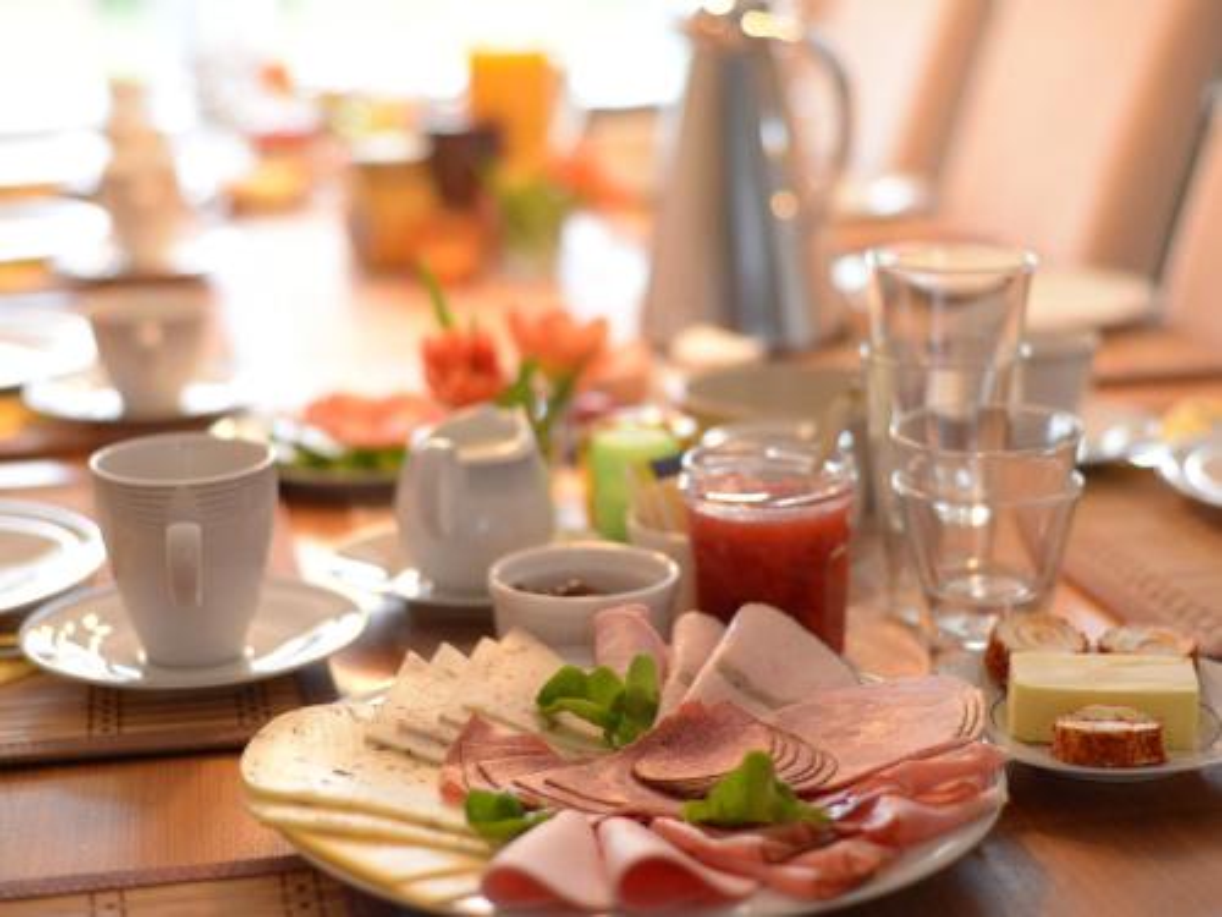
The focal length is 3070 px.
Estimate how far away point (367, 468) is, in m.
1.60
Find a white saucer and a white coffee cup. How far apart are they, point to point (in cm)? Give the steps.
White saucer: pixel (120, 654), depth ~ 130.9 cm
White coffee cup: pixel (186, 539), depth ~ 126.7 cm
Difference across the image ~ 6.1 cm
Depth difference = 130.9 - 126.7 = 4.2 cm
Total distance = sqrt(difference across the image**2 + depth difference**2) = sqrt(6.1**2 + 4.2**2) = 7.4 cm
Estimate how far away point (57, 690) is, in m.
1.29
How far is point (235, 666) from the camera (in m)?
1.29
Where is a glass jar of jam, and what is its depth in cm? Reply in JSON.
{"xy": [771, 529], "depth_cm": 129.5}
